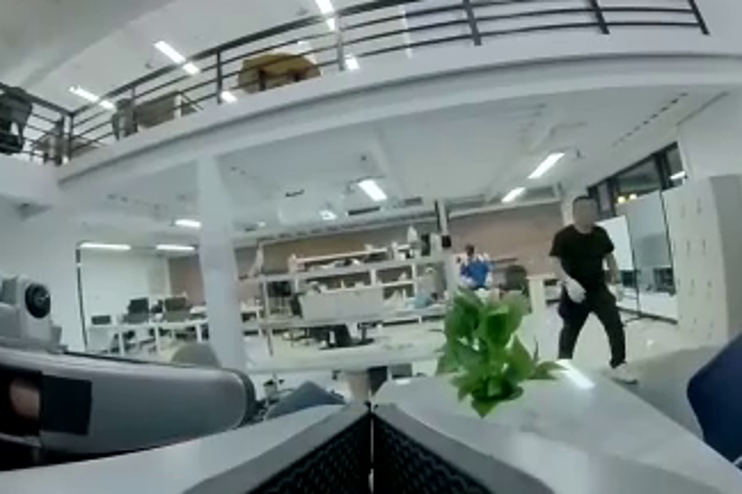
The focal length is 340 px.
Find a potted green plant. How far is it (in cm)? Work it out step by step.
Pixel: (488, 344)
Edges: (438, 368), (520, 327)
Span in the image = √((520 - 438)² + (368 - 327)²) = 92 px
Physical span ≈ 15.7 cm
Depth = focal length × physical span / span in the image = 340 × 15.7 / 92 = 58.0 cm
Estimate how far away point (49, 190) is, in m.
3.257
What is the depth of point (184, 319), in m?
5.954
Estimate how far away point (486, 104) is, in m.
2.747
